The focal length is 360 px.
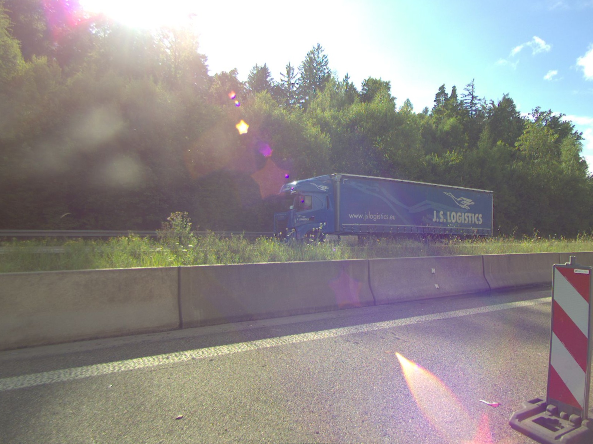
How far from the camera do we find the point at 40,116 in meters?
21.7

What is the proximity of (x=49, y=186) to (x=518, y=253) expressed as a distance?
78.7 feet

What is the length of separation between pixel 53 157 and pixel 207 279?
2139 cm

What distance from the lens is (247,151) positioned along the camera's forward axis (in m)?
28.6

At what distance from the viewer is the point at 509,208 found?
44869 mm

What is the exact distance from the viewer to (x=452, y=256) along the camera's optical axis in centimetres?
820

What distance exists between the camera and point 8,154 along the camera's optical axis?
21.4 metres

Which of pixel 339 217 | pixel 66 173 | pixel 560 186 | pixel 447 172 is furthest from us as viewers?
pixel 560 186

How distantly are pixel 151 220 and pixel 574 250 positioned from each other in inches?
944

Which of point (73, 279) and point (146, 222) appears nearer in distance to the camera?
point (73, 279)

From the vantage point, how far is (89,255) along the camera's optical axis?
5.90m

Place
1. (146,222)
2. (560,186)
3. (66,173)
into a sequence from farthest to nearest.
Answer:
(560,186) → (146,222) → (66,173)

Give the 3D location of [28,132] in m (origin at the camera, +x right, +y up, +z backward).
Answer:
(-14.75, 4.76, -21.22)

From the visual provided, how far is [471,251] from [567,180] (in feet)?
171

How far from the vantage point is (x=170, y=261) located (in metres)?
5.81

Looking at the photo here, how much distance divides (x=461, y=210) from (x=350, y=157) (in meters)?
11.8

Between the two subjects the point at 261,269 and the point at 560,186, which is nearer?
the point at 261,269

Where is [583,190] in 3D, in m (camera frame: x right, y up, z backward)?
(43.13, 4.61, -52.28)

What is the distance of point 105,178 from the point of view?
24.1m

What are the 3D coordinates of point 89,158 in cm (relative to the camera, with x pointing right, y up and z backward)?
(-1248, 368, -2300)

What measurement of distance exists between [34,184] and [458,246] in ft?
78.6

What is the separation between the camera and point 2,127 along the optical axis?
71.1 feet

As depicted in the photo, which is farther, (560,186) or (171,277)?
(560,186)
